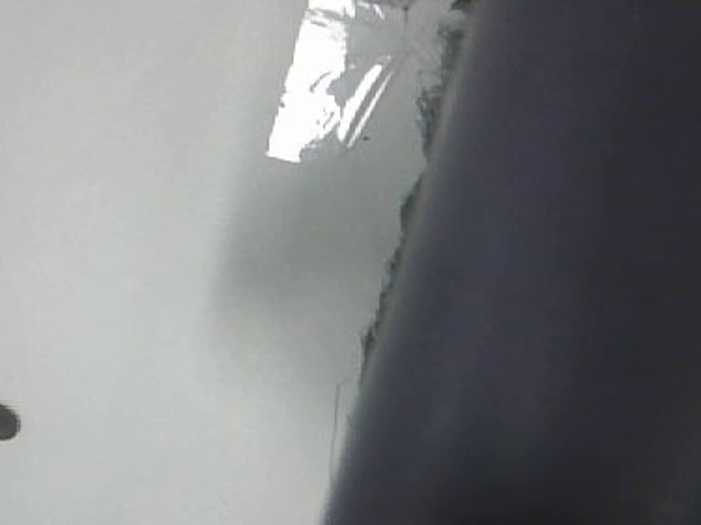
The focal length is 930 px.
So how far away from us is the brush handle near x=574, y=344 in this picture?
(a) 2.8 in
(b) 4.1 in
(a) 2.8 in
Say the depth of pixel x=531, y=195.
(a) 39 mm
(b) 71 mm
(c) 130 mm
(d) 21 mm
(b) 71 mm
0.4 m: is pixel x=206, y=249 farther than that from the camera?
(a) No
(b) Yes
(a) No
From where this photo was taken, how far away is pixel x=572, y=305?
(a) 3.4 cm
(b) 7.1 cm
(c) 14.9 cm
(b) 7.1 cm
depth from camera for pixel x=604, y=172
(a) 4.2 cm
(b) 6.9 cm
(b) 6.9 cm
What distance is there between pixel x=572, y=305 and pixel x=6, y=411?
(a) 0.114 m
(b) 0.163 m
(b) 0.163 m
